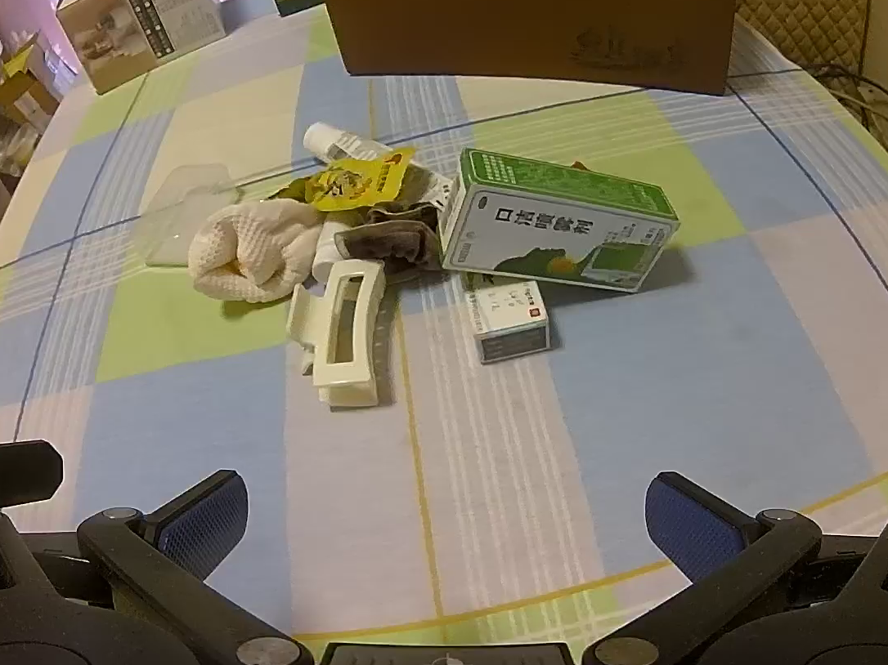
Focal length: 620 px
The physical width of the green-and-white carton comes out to 5.9 centimeters.
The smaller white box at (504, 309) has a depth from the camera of 30.6 centimeters.
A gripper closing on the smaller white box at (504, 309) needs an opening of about 3.8 centimeters.
